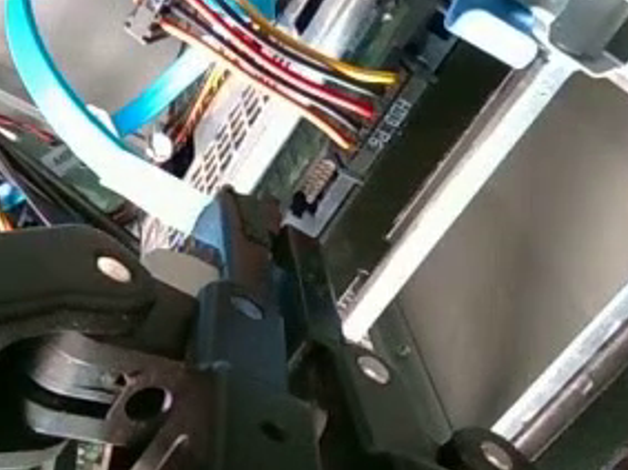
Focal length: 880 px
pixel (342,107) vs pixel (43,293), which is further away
pixel (342,107)
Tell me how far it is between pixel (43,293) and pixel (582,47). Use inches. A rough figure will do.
5
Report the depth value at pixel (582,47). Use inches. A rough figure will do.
7
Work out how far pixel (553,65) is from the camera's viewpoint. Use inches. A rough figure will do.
7
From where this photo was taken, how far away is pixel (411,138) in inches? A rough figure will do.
7
